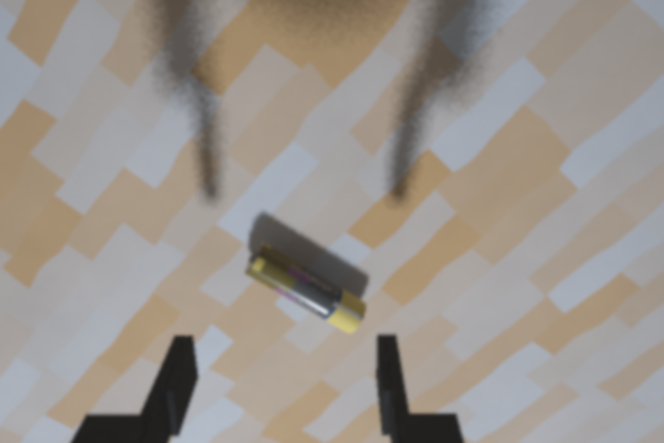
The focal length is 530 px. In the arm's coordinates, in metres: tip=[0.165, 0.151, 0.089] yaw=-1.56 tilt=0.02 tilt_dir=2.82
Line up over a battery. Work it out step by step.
Battery: pixel (305, 287)
Spot straight below the gripper: (293, 301)
Gap right in the image ≈ 0.005 m
Gap up in the image ≈ 0.008 m
Image right, in the arm's axes = (cos(yaw), sin(yaw)) = (cos(-1.56), sin(-1.56)) = (0.011, -1.000)
Image up, in the arm's axes = (-sin(yaw), cos(yaw)) = (1.000, 0.011)
Move = gap right * image right + gap up * image up = 0.005 * (0.011, -1.000) + 0.008 * (1.000, 0.011) = (0.008, -0.005) m
Goal = tip + move = (0.165, 0.151) + (0.008, -0.005) = (0.173, 0.146) m
Distance to move = sqrt(0.008^2 + (-0.005)^2) = 0.009 m
Lined up already (within 0.02 m)? 0.009 < 0.02, so yes
